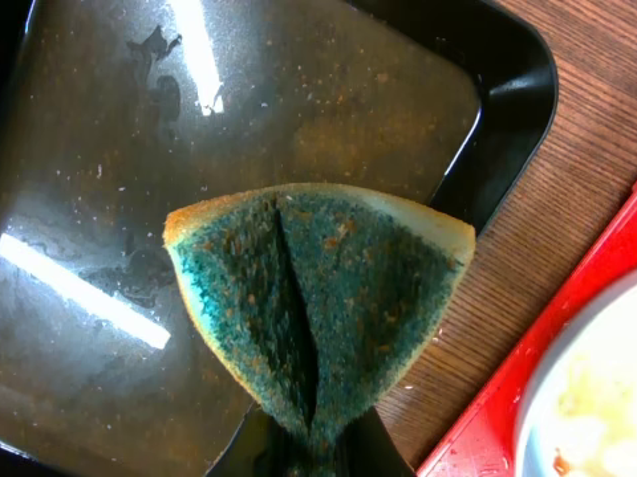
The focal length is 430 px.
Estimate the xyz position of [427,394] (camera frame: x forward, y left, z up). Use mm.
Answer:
(201, -51, -73)

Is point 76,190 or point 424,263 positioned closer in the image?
point 424,263

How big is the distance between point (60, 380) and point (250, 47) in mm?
173

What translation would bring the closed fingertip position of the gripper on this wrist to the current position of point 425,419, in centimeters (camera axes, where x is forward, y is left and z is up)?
(11.0, -5.3, -5.2)

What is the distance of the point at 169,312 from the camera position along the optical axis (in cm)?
19.0

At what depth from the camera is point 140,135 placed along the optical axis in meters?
0.17

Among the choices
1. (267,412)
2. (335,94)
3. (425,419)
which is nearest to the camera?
(267,412)

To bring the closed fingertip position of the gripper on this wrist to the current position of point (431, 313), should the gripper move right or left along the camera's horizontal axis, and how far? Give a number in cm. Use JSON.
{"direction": "right", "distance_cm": 2.0}

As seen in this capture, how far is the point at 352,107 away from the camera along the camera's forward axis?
0.17 meters

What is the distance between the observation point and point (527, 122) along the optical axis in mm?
136

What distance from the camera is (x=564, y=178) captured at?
0.17 meters

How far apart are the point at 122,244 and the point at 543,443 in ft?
0.70

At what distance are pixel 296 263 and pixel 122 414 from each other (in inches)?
6.96

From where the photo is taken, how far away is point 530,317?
0.19 meters

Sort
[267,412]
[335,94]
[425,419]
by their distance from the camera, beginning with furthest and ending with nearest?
1. [425,419]
2. [335,94]
3. [267,412]

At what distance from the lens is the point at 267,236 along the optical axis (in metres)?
0.07

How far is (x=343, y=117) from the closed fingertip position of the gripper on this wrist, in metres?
0.11

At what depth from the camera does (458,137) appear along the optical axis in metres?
0.17

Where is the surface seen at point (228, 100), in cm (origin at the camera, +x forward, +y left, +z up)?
(16.6, 3.5, 5.4)

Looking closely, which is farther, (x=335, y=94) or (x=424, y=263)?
(x=335, y=94)

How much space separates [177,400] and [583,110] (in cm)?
21.4

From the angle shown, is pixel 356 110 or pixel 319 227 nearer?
pixel 319 227

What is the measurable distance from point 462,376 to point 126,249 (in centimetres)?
16.0

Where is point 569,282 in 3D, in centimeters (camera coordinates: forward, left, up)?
(18.3, -10.7, -1.9)

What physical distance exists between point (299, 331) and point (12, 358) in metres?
0.19

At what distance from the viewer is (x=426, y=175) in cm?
17.2

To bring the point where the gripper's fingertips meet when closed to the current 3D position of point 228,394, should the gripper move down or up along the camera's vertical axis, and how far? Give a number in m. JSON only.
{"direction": "down", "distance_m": 0.039}
